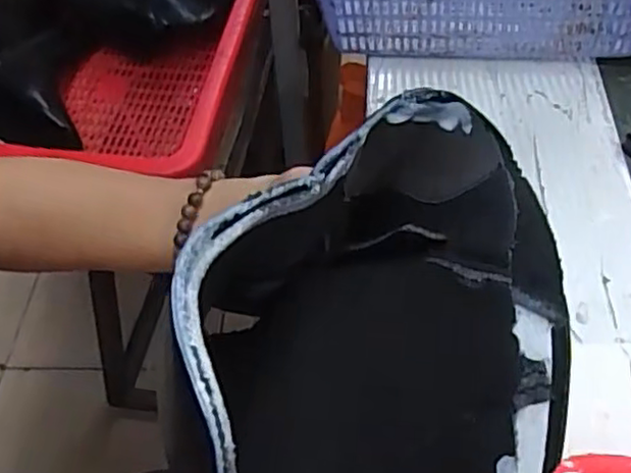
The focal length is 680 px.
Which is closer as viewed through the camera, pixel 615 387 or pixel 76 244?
pixel 76 244

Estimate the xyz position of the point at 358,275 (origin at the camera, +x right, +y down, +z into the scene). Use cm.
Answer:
(1.6, 1.4, 24.3)

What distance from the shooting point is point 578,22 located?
60.2 cm

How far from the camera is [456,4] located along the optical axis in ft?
1.97

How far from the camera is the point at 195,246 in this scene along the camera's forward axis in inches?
6.88

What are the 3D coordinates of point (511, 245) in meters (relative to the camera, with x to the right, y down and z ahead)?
(0.063, 0.003, 0.212)

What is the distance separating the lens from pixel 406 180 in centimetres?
29.0

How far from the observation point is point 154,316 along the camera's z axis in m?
1.28

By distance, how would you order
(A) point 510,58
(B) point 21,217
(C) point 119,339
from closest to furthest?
(B) point 21,217 → (A) point 510,58 → (C) point 119,339

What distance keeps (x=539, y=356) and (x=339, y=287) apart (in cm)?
7.9

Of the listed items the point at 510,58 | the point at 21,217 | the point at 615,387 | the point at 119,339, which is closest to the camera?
the point at 21,217

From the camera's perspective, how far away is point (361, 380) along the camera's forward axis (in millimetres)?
211

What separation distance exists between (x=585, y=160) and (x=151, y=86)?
50.8cm

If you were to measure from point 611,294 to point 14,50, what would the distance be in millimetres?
691

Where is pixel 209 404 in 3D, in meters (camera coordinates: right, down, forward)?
(-0.023, 0.036, 0.153)

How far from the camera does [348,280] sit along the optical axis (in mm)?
244

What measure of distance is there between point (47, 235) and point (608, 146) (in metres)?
0.46

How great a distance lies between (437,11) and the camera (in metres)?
0.61

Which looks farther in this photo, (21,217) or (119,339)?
(119,339)

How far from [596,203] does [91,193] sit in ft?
1.32

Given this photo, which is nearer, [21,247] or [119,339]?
[21,247]

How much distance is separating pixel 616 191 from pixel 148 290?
3.040ft

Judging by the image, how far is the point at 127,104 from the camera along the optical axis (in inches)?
31.91
